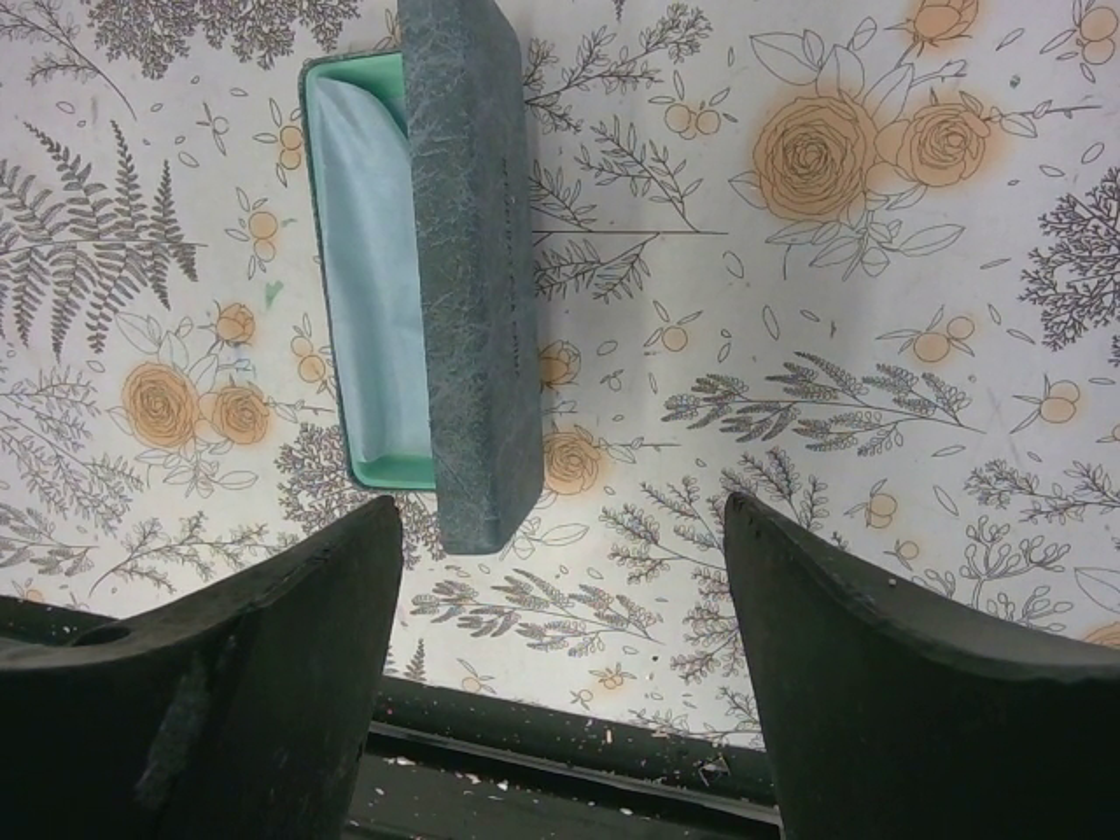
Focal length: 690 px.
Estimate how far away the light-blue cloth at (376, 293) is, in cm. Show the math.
Physical size ≈ 13.7 cm
Edge pixels: (352, 86), (395, 454)
Size in the image = sqrt((395 - 352)^2 + (454 - 86)^2) = 371 px
Depth = focal length * physical size / size in the image = 690 * 13.7 / 371 = 25.5 cm
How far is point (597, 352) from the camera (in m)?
0.26
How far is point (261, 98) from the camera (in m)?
0.27
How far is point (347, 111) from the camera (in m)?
0.24
